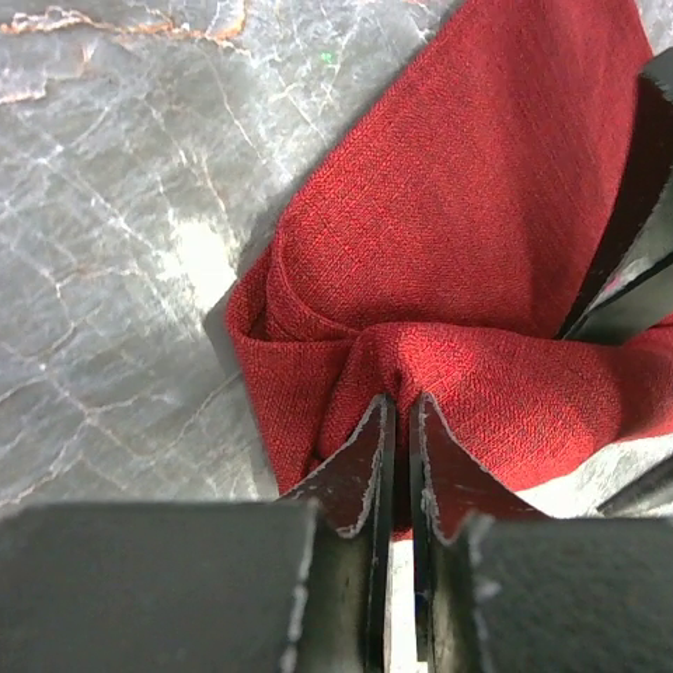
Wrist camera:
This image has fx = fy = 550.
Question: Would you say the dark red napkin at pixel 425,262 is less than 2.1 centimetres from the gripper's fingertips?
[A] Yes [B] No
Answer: B

